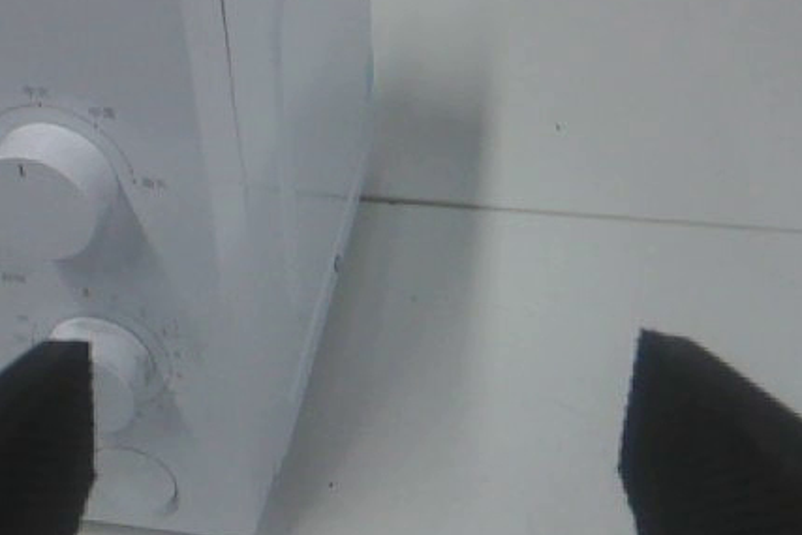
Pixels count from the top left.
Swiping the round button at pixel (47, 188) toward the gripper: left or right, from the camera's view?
Right.
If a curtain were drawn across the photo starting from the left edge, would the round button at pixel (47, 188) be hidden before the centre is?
Yes.
